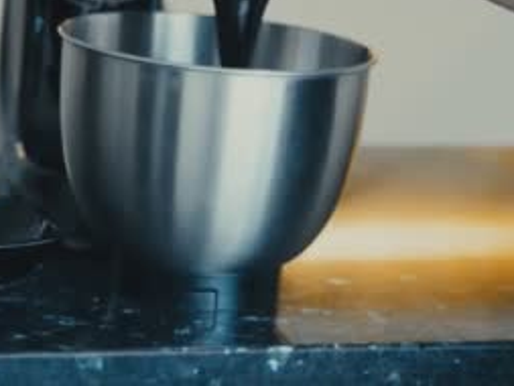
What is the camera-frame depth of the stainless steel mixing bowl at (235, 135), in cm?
182.6
